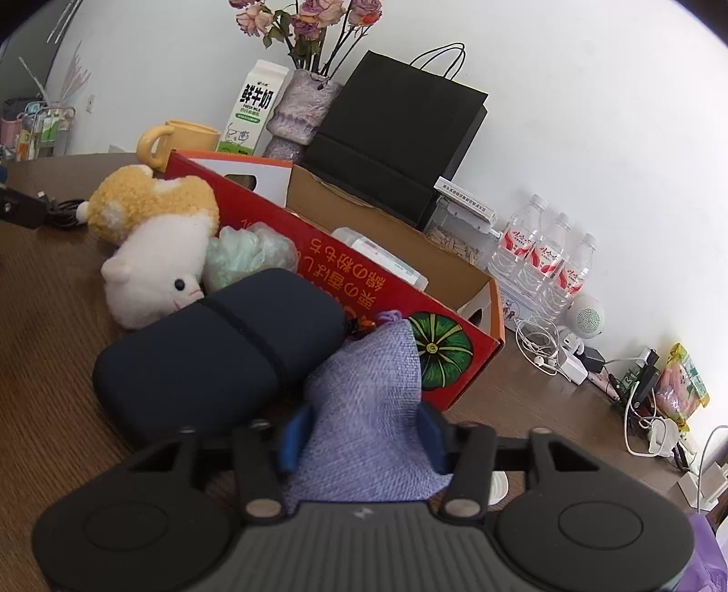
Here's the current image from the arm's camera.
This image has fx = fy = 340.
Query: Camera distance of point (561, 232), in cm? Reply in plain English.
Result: From where the picture was taken, point (561, 232) is about 54.0 cm away.
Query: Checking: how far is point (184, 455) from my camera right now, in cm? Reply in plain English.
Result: The camera is separated from point (184, 455) by 7.0 cm.
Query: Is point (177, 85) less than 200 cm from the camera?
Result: Yes.
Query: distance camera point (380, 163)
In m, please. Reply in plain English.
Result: The depth of point (380, 163) is 0.540 m.
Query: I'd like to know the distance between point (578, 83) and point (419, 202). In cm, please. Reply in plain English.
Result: From point (578, 83) to point (419, 202) it is 45.3 cm.
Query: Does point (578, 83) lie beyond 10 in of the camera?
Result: Yes.
